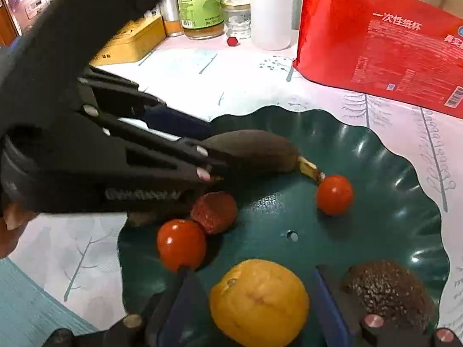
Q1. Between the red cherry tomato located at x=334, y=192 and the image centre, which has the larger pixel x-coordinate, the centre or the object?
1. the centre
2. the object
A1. 2

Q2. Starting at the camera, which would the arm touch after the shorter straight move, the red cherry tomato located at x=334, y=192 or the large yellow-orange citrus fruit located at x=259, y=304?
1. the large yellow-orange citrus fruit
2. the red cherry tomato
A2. 1

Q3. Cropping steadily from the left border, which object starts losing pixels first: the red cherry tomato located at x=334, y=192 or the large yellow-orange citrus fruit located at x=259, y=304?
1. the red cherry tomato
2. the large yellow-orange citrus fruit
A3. 2

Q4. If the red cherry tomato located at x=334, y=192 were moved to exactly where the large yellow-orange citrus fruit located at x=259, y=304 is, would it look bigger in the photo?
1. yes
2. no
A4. 1

